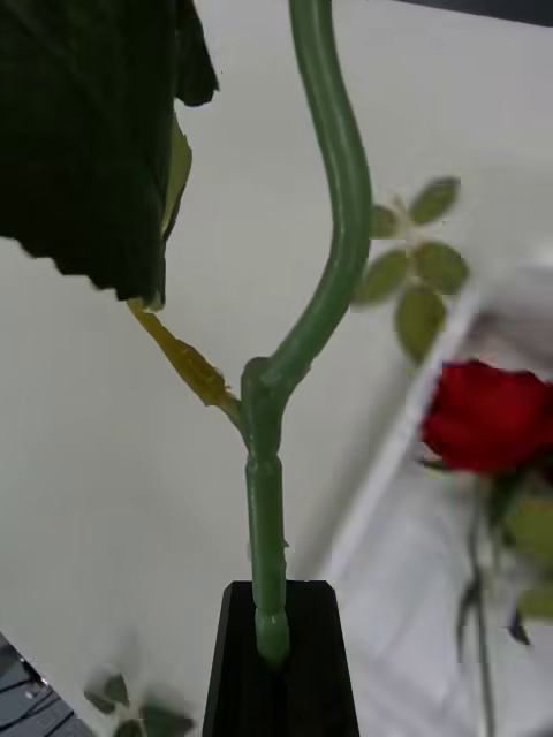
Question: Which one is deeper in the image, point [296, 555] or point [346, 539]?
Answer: Point [296, 555] lies farther out.

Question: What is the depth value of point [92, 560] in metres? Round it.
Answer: Close to 0.45 m.

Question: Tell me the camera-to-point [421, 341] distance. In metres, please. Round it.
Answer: The camera is 0.35 m from point [421, 341].

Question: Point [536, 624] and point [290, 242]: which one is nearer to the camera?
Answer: Looks like point [536, 624].

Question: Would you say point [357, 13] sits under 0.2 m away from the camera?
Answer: No.

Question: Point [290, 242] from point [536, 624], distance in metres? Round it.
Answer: That's roughly 0.34 m.

